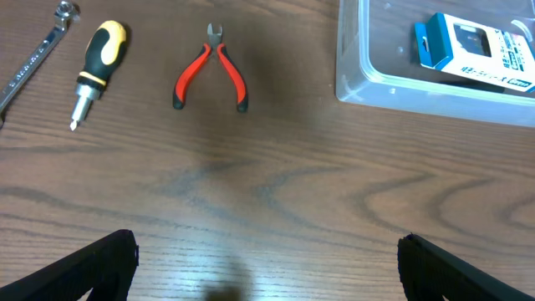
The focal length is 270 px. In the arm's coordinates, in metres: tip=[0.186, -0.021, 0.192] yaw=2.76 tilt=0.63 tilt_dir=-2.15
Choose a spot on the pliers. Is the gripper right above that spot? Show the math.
Pliers: at (192, 70)
Spot straight below the gripper: (241, 211)
Gap right in the picture ≈ -0.058 m
Gap up in the picture ≈ 0.153 m
Picture right, in the arm's axes = (cos(yaw), sin(yaw)) = (cos(2.76), sin(2.76)) = (-0.928, 0.372)
Picture up, in the arm's axes = (-sin(yaw), cos(yaw)) = (-0.372, -0.928)
Move = gap right × picture right + gap up × picture up = -0.058 × (-0.928, 0.372) + 0.153 × (-0.372, -0.928) = (-0.003, -0.164) m
Goal = tip + move = (0.186, -0.021) + (-0.003, -0.164) = (0.183, -0.185) m
Distance to move = √((-0.003)² + (-0.164)²) = 0.164 m
Lined up (within 0.02 m)? 0.164 ≥ 0.02, so no
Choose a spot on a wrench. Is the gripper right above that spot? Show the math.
Wrench: at (65, 13)
Spot straight below the gripper: (241, 211)
Gap right in the picture ≈ -0.196 m
Gap up in the picture ≈ 0.208 m
Picture right, in the arm's axes = (cos(yaw), sin(yaw)) = (cos(2.76), sin(2.76)) = (-0.928, 0.372)
Picture up, in the arm's axes = (-sin(yaw), cos(yaw)) = (-0.372, -0.928)
Move = gap right × picture right + gap up × picture up = -0.196 × (-0.928, 0.372) + 0.208 × (-0.372, -0.928) = (0.105, -0.266) m
Goal = tip + move = (0.186, -0.021) + (0.105, -0.266) = (0.291, -0.287) m
Distance to move = √(0.105² + (-0.266)²) = 0.286 m
Lined up (within 0.02 m)? 0.286 ≥ 0.02, so no
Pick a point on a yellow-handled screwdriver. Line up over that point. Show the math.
Yellow-handled screwdriver: at (106, 47)
Spot straight below the gripper: (241, 211)
Gap right in the picture ≈ -0.142 m
Gap up in the picture ≈ 0.164 m
Picture right, in the arm's axes = (cos(yaw), sin(yaw)) = (cos(2.76), sin(2.76)) = (-0.928, 0.372)
Picture up, in the arm's axes = (-sin(yaw), cos(yaw)) = (-0.372, -0.928)
Move = gap right × picture right + gap up × picture up = -0.142 × (-0.928, 0.372) + 0.164 × (-0.372, -0.928) = (0.071, -0.205) m
Goal = tip + move = (0.186, -0.021) + (0.071, -0.205) = (0.257, -0.226) m
Distance to move = √(0.071² + (-0.205)²) = 0.217 m
Lined up already (within 0.02 m)? 0.217 ≥ 0.02, so no
